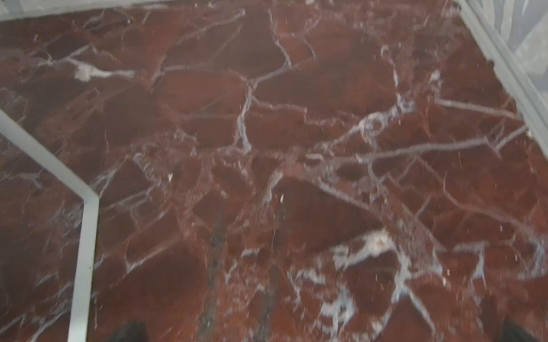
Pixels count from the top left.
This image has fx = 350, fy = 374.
> How far does the camera sit from the spot at (114, 310) (m)?
Around 0.281 meters
> The spot at (377, 4) to the spot at (97, 100), how far (m)?
Around 0.331 meters
> Roughly how far is the spot at (29, 87) from the spot at (28, 310) in the actual scene (m)?
Around 0.218 meters
> What depth would a depth sensor at the camera report for the spot at (29, 87) (m)?
Around 0.391 meters
> From this vantage point, how far off is the spot at (482, 15) (m)?
Around 0.440 meters
> The spot at (97, 100) vs the spot at (28, 310), which is nearer the lens?
The spot at (28, 310)
> Could you tell me how far apart the spot at (482, 15) and the spot at (114, 310) really are (m)?
Around 0.527 meters
